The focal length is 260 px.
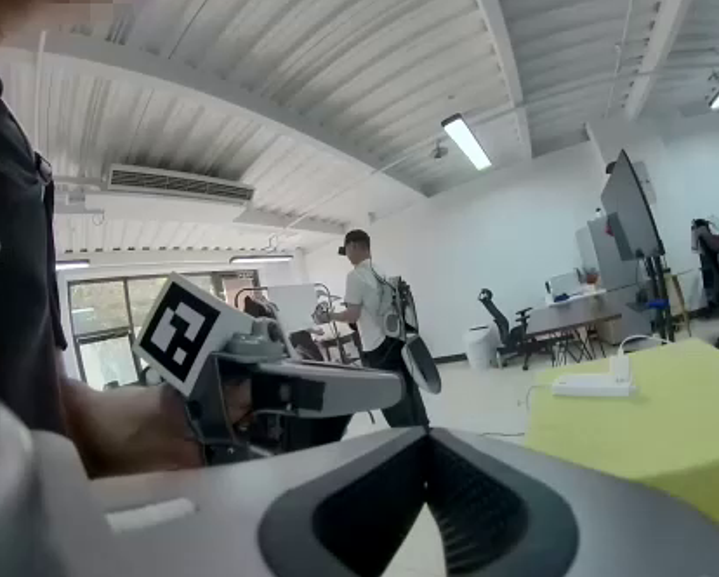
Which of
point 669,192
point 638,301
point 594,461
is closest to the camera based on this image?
point 594,461

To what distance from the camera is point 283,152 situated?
2.563m

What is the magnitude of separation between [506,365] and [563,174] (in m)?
2.723

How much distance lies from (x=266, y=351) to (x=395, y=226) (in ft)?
14.388

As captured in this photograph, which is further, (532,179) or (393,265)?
(393,265)

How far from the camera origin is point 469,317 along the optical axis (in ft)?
11.960

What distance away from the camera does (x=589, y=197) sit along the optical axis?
96.05 inches

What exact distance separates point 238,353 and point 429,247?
4.055 metres

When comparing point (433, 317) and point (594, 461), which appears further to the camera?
point (433, 317)

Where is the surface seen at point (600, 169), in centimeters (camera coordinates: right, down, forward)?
(298.4, -164.2, 230.4)

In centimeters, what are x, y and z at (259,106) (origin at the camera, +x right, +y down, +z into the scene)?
(-81.4, -134.2, 180.1)

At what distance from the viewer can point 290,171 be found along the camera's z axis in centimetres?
293.5

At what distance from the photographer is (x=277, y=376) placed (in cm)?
17.5

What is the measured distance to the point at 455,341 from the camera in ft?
12.510

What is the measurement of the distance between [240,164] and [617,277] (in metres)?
4.179

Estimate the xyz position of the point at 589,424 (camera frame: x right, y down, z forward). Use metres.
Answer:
(0.474, 0.300, 0.376)

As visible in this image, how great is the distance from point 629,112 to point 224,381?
424.9cm

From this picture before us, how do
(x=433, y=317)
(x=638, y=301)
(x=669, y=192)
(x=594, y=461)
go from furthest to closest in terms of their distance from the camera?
(x=433, y=317)
(x=669, y=192)
(x=638, y=301)
(x=594, y=461)

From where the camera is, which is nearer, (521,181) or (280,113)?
(280,113)

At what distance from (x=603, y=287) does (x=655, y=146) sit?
2.076m

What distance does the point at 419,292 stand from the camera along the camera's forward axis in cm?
416.2

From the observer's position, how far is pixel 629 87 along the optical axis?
1.493 meters

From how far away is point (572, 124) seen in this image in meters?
2.337
